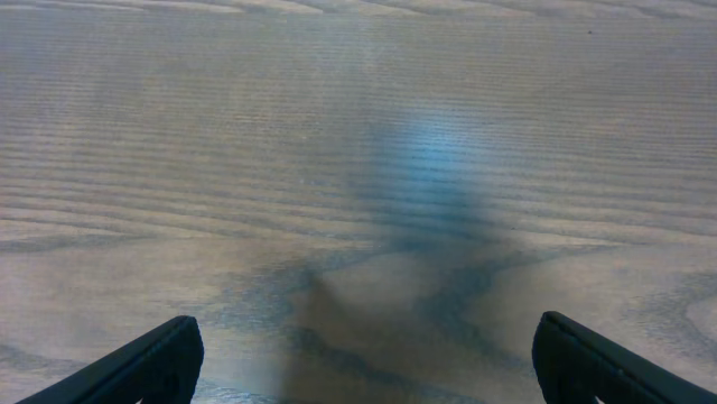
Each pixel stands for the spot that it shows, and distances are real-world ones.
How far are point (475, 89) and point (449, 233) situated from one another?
4.17 inches

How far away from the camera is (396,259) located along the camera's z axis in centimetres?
19.2

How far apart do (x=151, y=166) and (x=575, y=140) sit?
0.259 meters

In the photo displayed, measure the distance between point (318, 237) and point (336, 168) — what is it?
44mm

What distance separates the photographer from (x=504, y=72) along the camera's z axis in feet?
0.813

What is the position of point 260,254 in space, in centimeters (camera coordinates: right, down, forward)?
(-5.4, 2.7, 19.4)

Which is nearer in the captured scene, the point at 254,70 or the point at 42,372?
the point at 42,372

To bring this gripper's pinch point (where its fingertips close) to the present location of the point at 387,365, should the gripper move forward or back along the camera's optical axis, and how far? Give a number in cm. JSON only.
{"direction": "forward", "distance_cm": 7.5}

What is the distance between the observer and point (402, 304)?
182 millimetres

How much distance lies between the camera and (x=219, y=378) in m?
0.168

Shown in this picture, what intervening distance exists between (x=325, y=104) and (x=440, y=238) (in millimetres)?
114

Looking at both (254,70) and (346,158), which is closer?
(346,158)

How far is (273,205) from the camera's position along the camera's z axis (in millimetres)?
206

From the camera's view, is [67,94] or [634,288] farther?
[67,94]

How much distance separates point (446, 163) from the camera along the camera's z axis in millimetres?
217

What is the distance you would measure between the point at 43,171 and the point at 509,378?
284mm

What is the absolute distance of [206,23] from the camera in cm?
27.3

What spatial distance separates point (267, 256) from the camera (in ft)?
0.634

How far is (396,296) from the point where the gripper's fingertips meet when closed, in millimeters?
91

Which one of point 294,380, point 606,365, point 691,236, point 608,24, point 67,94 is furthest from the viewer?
point 608,24

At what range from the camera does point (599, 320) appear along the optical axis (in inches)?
6.96

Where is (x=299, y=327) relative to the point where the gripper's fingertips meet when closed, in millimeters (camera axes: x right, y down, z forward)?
(-29, 27, 82)

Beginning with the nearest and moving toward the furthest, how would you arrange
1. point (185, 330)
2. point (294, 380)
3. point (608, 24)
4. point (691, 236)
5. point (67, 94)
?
point (185, 330) < point (294, 380) < point (691, 236) < point (67, 94) < point (608, 24)

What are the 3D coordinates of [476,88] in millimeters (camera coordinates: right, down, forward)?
(77, -76, 242)

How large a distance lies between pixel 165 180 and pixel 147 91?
0.075 metres

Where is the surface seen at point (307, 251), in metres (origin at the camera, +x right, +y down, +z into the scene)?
(-0.029, 0.026, 0.194)

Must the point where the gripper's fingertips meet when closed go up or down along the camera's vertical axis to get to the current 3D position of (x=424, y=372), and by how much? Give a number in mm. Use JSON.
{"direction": "down", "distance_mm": 45}
